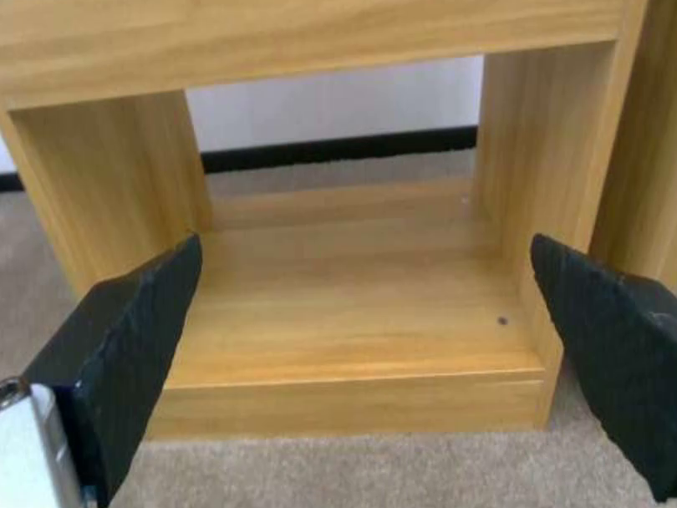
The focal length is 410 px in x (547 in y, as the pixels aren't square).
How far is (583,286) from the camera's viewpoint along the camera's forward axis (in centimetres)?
10.4

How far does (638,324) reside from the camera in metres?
0.088

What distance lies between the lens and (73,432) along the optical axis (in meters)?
0.076

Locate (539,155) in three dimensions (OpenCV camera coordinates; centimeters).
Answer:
(27.2, -10.0, 54.7)

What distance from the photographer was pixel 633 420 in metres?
0.090

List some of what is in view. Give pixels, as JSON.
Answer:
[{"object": "midpoint", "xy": [369, 352]}]

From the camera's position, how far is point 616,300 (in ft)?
0.309

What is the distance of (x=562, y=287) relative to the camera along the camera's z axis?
11.3 centimetres

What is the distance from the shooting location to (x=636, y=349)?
0.089 metres

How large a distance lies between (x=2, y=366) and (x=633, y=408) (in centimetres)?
104.7

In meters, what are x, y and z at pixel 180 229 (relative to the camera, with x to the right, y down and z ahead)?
(-0.303, -0.036, 0.776)

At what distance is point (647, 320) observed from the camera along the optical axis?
8.6 centimetres
